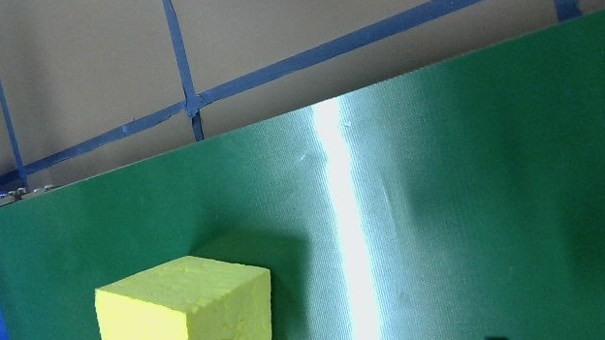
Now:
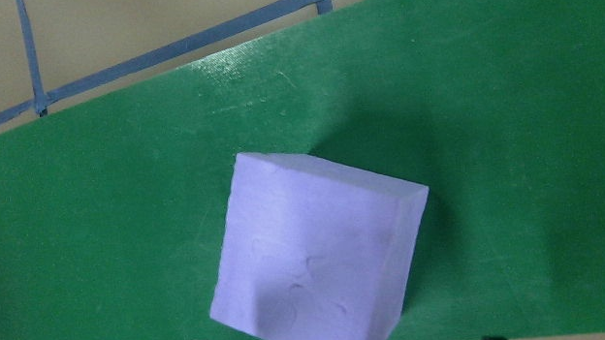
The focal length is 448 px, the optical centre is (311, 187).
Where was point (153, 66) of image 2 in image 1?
[324, 62]
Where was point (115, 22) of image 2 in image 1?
[277, 13]
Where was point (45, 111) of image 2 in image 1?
[198, 114]
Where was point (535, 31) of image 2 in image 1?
out of view
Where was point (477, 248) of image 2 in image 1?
out of view
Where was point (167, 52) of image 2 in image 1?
[341, 45]
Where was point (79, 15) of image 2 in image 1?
[235, 6]
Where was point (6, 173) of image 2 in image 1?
[188, 193]
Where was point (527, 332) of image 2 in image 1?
out of view
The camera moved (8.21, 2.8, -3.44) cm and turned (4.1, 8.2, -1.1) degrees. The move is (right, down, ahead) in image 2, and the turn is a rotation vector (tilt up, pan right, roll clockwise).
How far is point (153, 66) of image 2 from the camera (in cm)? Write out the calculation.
Match in image 1: (324, 62)
Lens distortion: small
With the camera's turn undone = (324, 62) rotated by (-4.1, -8.2, 1.1) degrees = (262, 95)
Disparity in x = 262 - 153 = 109 px
Pixels from centre = 262 - 311 = -49 px
Depth = (focal length * move right - pixels from centre * move ahead) / disparity = (448 * 8.21 - (-49) * (-3.44)) / 109 = (3678.08 - 168.56) / 109 = 3509.52 / 109 = 32.2 cm
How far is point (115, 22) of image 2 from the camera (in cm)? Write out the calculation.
Match in image 1: (277, 13)
Lens distortion: small
With the camera's turn undone = (277, 13) rotated by (-4.1, -8.2, 1.1) degrees = (216, 45)
Disparity in x = 216 - 115 = 101 px
Pixels from centre = 216 - 311 = -95 px
Depth = (focal length * move right - pixels from centre * move ahead) / disparity = (448 * 8.21 - (-95) * (-3.44)) / 101 = (3678.08 - 326.8) / 101 = 3351.28 / 101 = 33.2 cm
